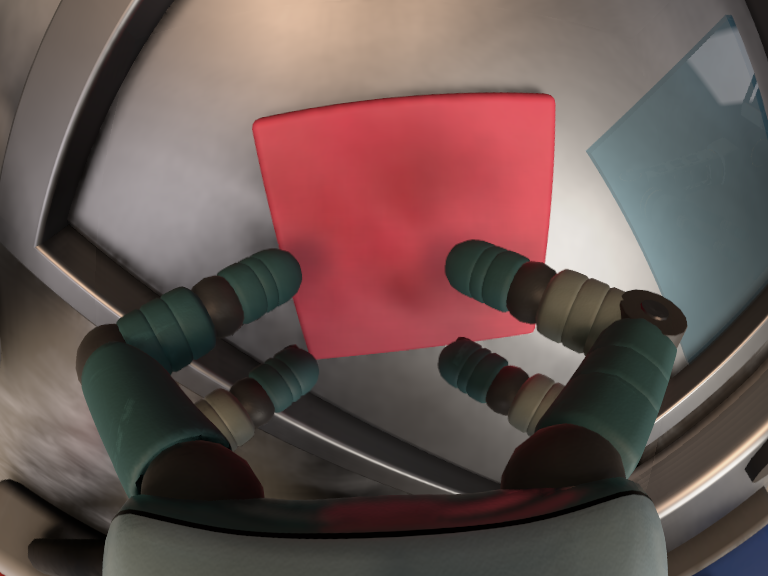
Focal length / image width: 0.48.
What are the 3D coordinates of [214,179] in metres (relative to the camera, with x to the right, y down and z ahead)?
(-0.060, -0.039, 0.118)

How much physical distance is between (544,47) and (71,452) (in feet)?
1.55

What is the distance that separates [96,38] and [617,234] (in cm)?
20.8

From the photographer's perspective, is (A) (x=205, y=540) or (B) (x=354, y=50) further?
(B) (x=354, y=50)

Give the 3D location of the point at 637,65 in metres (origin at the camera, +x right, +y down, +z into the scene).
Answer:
(0.096, -0.084, 0.098)

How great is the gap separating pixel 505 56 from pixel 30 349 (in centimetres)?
33.2

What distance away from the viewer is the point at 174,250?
0.13 meters

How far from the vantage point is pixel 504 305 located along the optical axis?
0.09 meters

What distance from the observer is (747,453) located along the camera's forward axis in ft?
0.67

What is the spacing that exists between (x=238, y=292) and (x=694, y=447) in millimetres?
413

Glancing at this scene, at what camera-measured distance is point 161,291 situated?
0.462 ft

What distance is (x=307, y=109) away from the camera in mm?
103

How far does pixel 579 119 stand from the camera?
0.11 metres

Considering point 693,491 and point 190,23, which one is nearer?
point 190,23

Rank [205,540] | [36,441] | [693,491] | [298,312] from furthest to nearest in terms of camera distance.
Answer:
[36,441]
[693,491]
[298,312]
[205,540]

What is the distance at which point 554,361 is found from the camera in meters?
0.17

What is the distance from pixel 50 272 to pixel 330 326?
127 millimetres

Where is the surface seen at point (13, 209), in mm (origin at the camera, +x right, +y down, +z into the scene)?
(-153, -32, 94)

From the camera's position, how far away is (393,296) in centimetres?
13.8

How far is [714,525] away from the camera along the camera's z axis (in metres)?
0.42

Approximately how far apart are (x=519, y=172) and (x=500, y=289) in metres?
0.05

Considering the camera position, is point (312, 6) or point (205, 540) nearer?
point (205, 540)

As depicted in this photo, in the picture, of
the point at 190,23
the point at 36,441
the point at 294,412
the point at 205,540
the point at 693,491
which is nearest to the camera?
the point at 205,540
